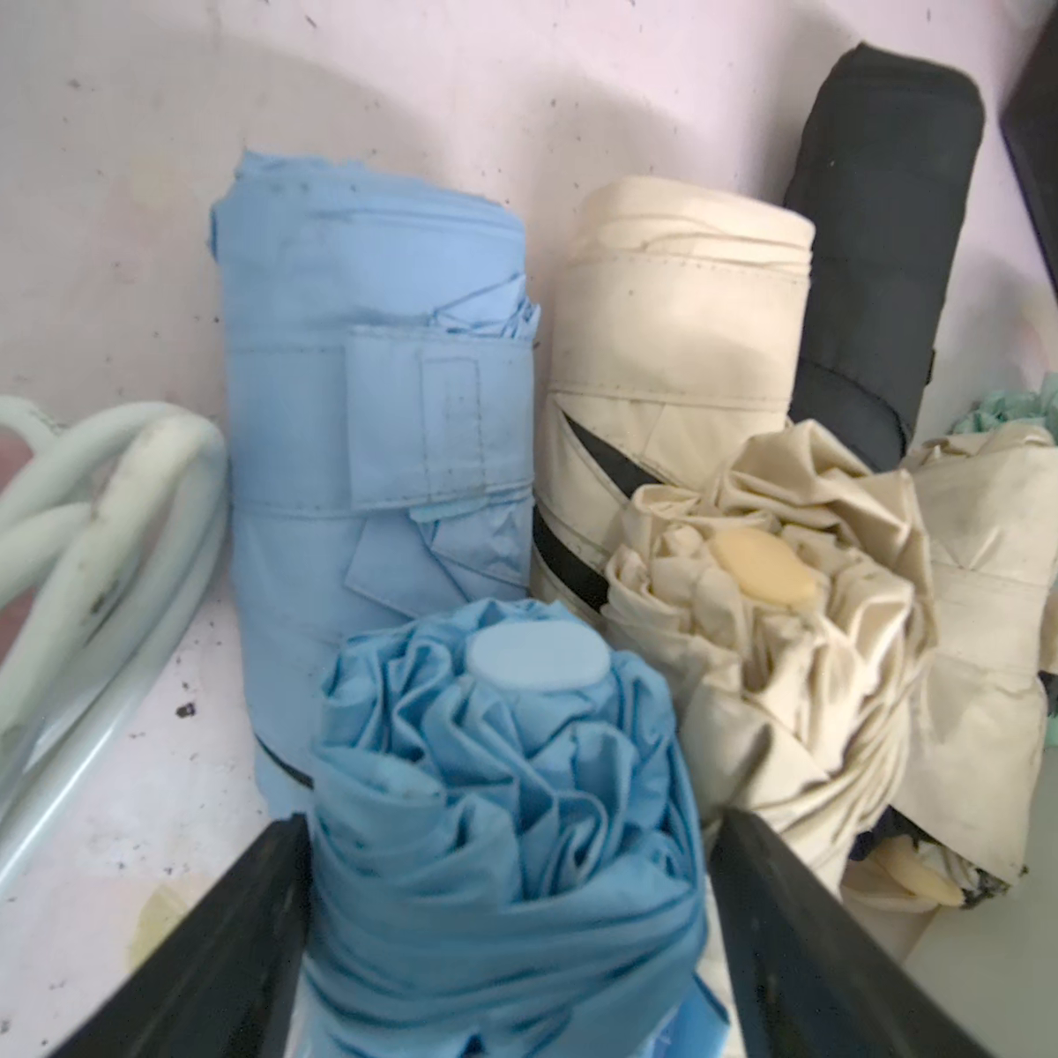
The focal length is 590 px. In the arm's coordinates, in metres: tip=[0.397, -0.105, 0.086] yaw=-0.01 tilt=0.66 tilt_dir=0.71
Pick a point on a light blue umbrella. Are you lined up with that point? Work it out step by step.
Light blue umbrella: pixel (504, 733)
Going straight down, the gripper lands at: (514, 850)
Gap right in the picture ~ -0.010 m
Gap up in the picture ~ 0.025 m
Picture right, in the arm's axes = (cos(yaw), sin(yaw)) = (cos(-0.01), sin(-0.01)) = (1.000, -0.010)
Picture up, in the arm's axes = (-sin(yaw), cos(yaw)) = (0.010, 1.000)
Move = gap right * picture right + gap up * picture up = -0.010 * (1.000, -0.010) + 0.025 * (0.010, 1.000) = (-0.010, 0.025) m
New position = tip + move = (0.397, -0.105) + (-0.010, 0.025) = (0.387, -0.080) m
Length of the move = sqrt((-0.010)**2 + 0.025**2) = 0.027 m
Lined up (within 0.02 m)? 0.027 >= 0.02, so no
